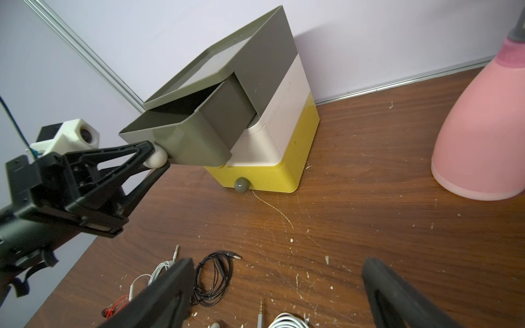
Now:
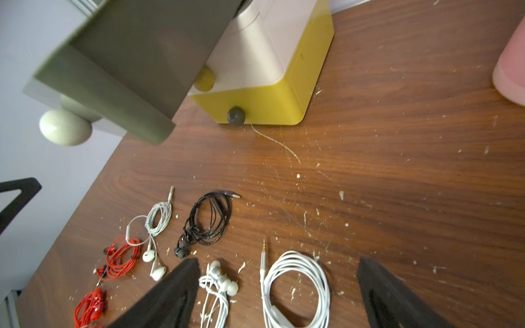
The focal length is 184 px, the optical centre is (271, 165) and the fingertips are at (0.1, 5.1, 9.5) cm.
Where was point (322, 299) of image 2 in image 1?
out of view
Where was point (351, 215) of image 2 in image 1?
[335, 278]
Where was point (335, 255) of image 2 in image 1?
[322, 317]
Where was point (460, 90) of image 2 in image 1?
[410, 176]
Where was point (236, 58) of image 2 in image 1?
[246, 148]
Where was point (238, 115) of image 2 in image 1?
[243, 184]
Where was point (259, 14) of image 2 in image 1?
[264, 125]
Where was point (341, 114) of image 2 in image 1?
[326, 187]
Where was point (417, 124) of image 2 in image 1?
[382, 201]
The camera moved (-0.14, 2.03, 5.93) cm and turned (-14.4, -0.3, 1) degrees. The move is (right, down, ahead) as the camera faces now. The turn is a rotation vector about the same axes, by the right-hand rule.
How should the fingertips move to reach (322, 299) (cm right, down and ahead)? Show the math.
In image 1: out of view, so can't triangulate
Depth: about 16.3 cm
Right of the camera: about 4.5 cm
Down from the camera: about 11.2 cm
Offset = (right, down, depth) - fingertips = (4.5, 11.2, 16.3) - (0.1, 5.1, 9.5) = (4.4, 6.1, 6.8) cm
Is that point where the fingertips would close? no
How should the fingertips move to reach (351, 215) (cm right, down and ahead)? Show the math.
In image 1: (335, 278)
Lens distortion: small
Without the rotation = (335, 278) rotated by (14.4, 0.3, -1) degrees = (331, 221)
Shift in x = 331 - 351 = -20 px
Pixels from centre = 331 - 271 = 60 px
Depth = (focal length * move right - pixels from centre * move ahead) / shift = (184 * (-0.14) - 60 * 5.93) / (-20) = (-25.76 - 355.8) / (-20) = -381.56 / (-20) = 19.1 cm
Right of the camera: about 8.3 cm
Down from the camera: about 4.9 cm
Offset = (right, down, depth) - fingertips = (8.3, 4.9, 19.1) - (0.1, 5.1, 9.5) = (8.2, -0.2, 9.6) cm
Is that point where the fingertips would close? no
